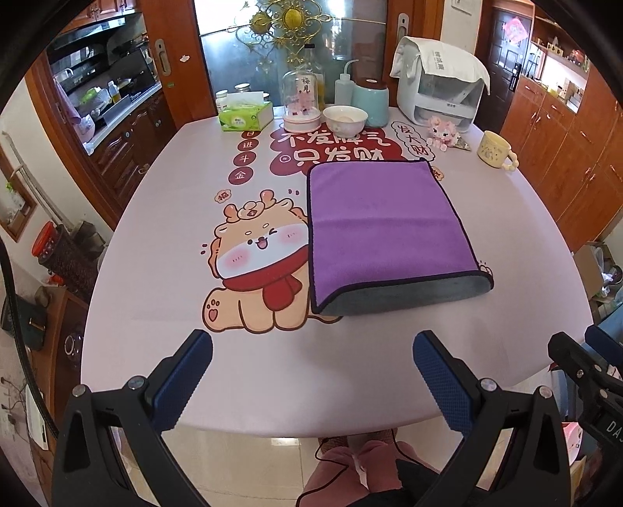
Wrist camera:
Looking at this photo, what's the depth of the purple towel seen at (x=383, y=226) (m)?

around 0.389 m

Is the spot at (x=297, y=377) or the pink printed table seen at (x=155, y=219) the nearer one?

the spot at (x=297, y=377)

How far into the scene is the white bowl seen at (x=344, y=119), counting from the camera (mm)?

around 536 mm

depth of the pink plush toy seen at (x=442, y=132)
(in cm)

around 50.2 cm

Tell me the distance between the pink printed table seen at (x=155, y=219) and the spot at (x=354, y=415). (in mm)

around 507 mm

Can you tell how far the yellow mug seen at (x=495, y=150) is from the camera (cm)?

around 46.7 cm

